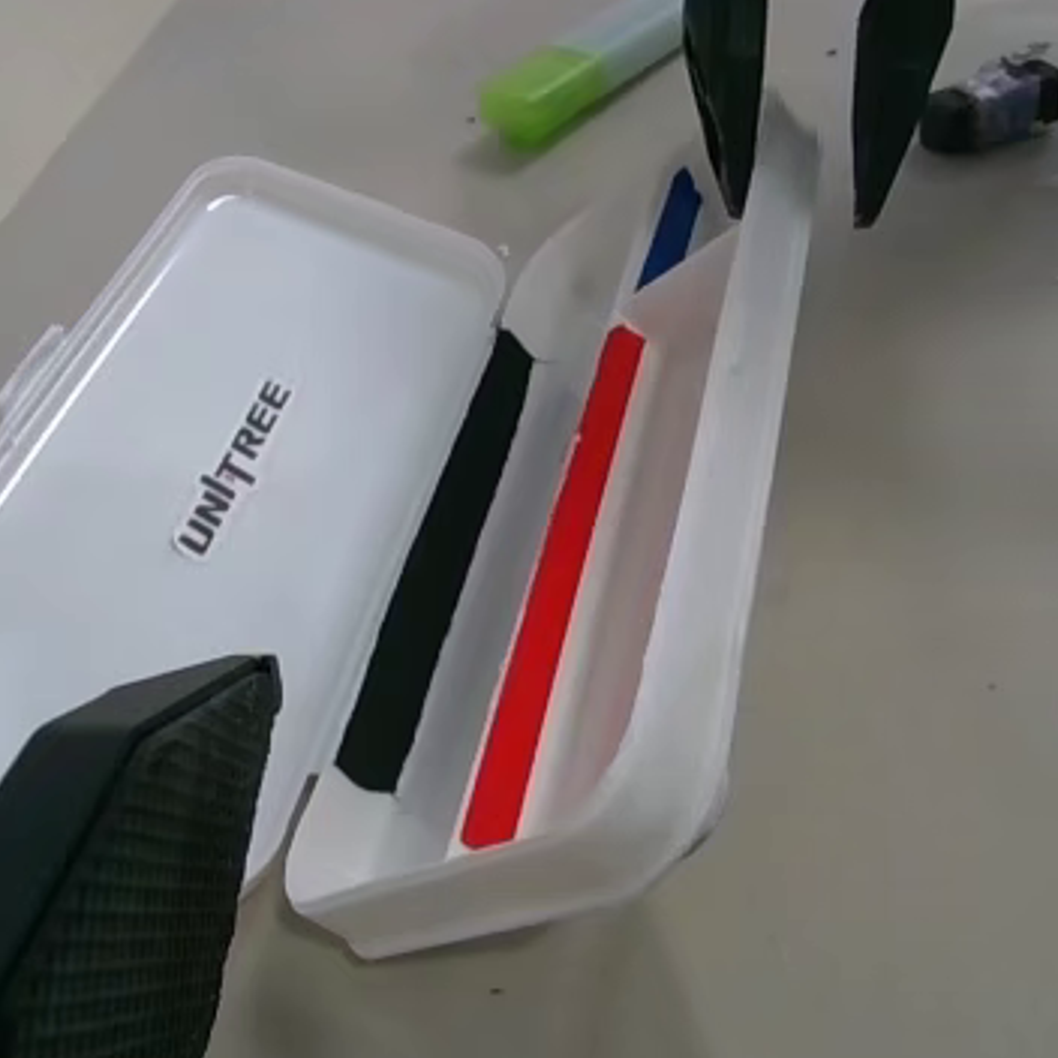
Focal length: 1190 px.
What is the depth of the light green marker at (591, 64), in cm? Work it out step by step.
True size ≈ 2.4 cm
Edges: (574, 34), (610, 97)
Apparent size = √((610 - 574)² + (97 - 34)²) = 73 px
Depth = focal length · true size / apparent size = 1190 · 2.4 / 73 = 39.1 cm
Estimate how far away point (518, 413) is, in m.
0.262
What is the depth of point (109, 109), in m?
0.435
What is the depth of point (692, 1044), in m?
0.184
